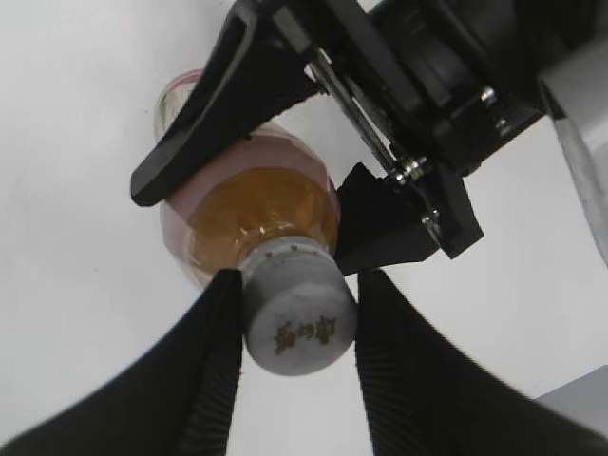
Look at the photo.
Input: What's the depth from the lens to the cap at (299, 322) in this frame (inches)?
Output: 4.4 in
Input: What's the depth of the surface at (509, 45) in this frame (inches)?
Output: 5.1 in
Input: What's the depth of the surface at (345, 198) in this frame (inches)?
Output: 8.0 in
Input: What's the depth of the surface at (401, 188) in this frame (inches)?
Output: 7.2 in
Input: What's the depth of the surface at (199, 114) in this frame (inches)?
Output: 5.9 in
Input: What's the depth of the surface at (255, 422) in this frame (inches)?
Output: 16.4 in
